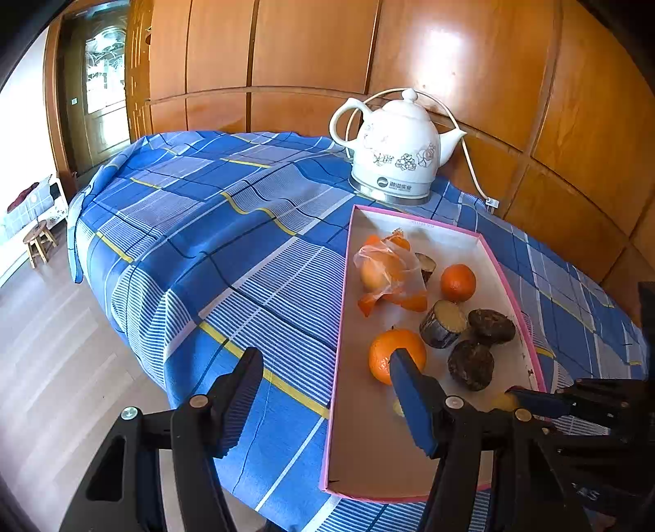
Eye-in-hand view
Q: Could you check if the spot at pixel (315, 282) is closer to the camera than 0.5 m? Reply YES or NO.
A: YES
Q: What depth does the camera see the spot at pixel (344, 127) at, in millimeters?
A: roughly 540 mm
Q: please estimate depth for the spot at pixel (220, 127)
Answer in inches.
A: roughly 28 in
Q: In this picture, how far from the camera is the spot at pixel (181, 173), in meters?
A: roughly 0.43 m
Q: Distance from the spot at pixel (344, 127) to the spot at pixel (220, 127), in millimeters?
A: roughly 485 mm
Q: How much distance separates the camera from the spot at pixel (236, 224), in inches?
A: roughly 11 in
